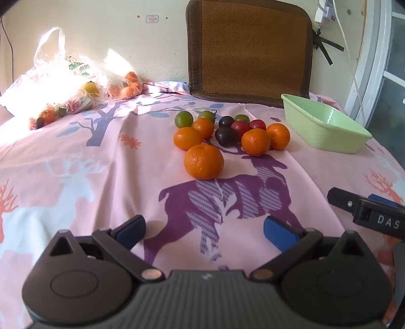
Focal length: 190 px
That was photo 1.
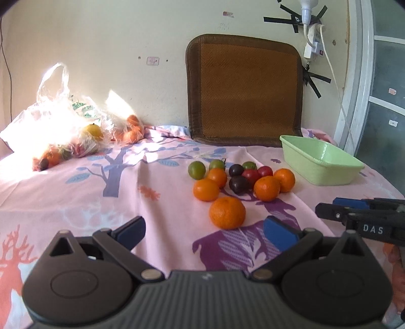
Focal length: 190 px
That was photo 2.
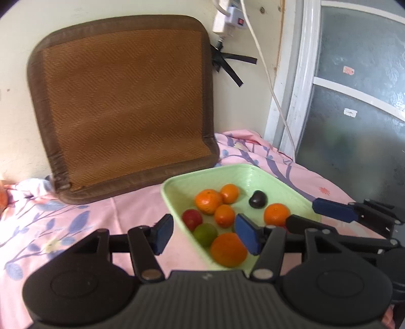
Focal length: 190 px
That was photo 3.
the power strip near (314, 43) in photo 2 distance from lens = 42.0 cm
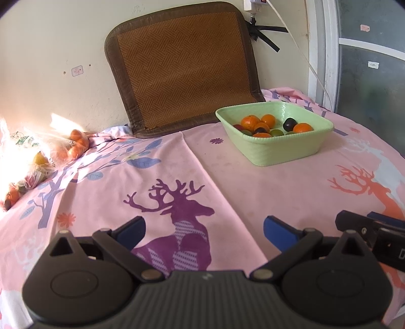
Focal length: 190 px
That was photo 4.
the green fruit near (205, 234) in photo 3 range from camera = 20.6 cm
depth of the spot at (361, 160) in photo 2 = 57.9 cm
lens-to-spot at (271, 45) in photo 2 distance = 45.3 cm
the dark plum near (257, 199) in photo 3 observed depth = 28.1 cm
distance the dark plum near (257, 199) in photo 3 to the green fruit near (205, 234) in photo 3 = 11.3 cm
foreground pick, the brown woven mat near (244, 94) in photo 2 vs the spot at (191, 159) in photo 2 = the spot at (191, 159) in photo 2
